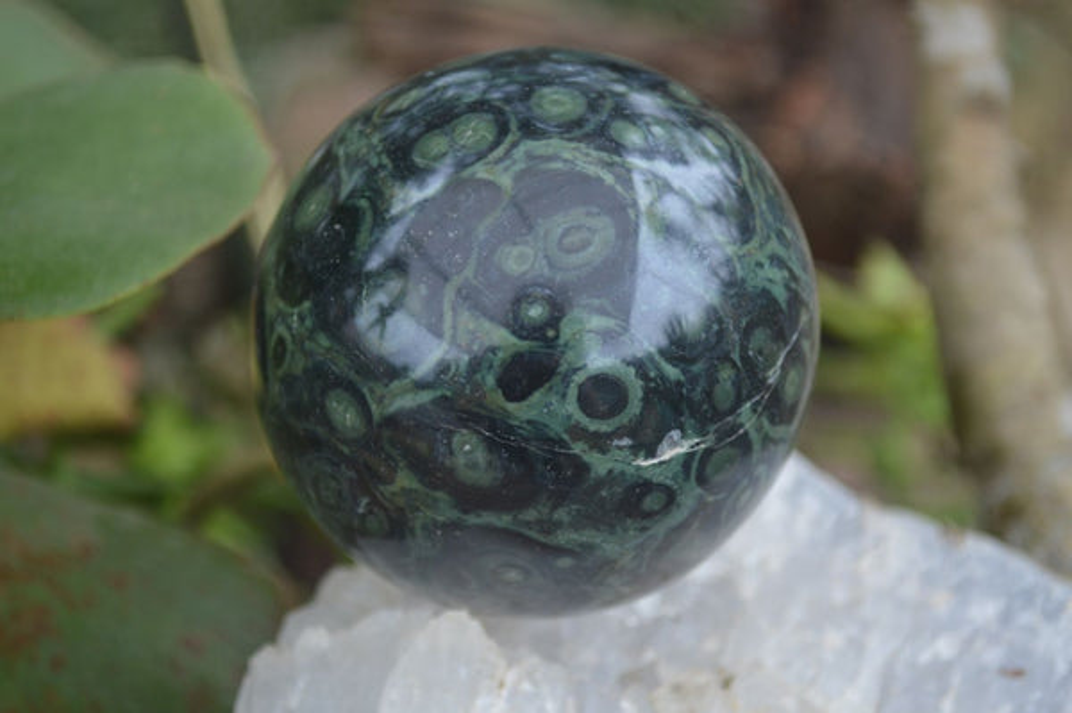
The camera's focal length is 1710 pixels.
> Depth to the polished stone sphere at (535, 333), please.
About 174 millimeters.
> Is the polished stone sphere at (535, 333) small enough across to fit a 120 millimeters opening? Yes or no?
yes
